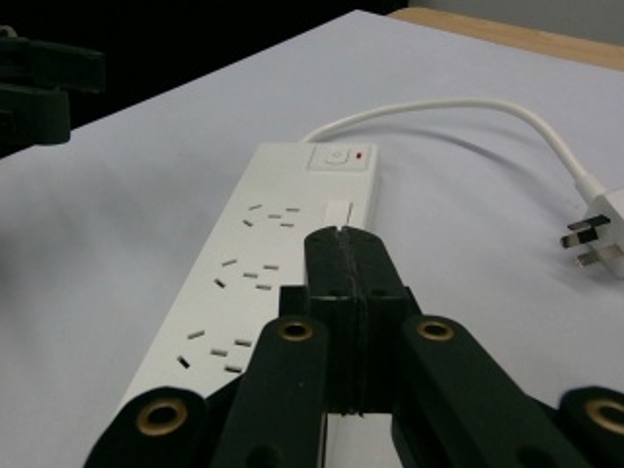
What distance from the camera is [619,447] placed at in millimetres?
51

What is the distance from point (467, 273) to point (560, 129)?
156 mm

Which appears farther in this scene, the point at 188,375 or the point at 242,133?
the point at 242,133

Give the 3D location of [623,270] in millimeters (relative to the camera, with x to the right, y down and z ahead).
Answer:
(148, 17, 204)

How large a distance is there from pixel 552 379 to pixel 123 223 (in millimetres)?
270

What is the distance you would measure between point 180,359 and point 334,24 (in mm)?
463

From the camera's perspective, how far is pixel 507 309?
20.6 cm

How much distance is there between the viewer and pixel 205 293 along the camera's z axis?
208 mm

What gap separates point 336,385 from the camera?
79 mm

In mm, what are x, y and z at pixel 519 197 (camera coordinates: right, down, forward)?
(126, -22, 261)

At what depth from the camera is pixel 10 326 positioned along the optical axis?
9.46 inches

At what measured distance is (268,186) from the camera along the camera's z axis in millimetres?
263

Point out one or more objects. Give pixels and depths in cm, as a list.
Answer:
- small white switch (338, 211): 23.6 cm
- strip (260, 244): 22.7 cm

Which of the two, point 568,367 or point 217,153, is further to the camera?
point 217,153

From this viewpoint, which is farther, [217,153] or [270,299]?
[217,153]

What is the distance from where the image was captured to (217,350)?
0.604 feet

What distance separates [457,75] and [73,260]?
34.7 cm

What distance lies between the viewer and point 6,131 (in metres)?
0.174
